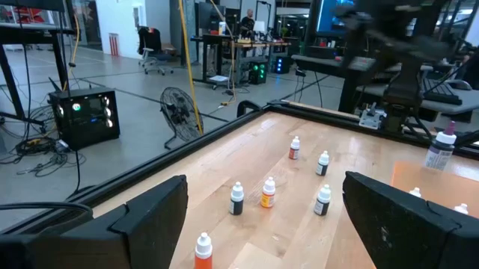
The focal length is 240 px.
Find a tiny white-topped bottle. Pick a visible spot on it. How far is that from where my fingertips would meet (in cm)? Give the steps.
Where the fingertips would meet: at (264, 179), depth ≈ 11.0 cm
Tiny white-topped bottle: at (323, 161), depth ≈ 45.9 cm
Forward = object depth - fingertip depth = 45.9 - 11.0 = 34.9 cm
Right of the fingertips ≈ 14.6 cm
Down from the fingertips ≈ 2.8 cm
Distance = sqrt(forward^2 + right^2 + down^2) = sqrt(34.9^2 + 14.6^2 + 2.8^2) = 37.9 cm
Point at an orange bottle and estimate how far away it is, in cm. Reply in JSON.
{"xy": [203, 249], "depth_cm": 25.3}
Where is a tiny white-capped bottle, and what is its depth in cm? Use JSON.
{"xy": [236, 191], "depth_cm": 34.0}
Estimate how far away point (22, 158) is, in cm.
180.6
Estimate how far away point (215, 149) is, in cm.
53.5
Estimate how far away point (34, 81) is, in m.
3.15
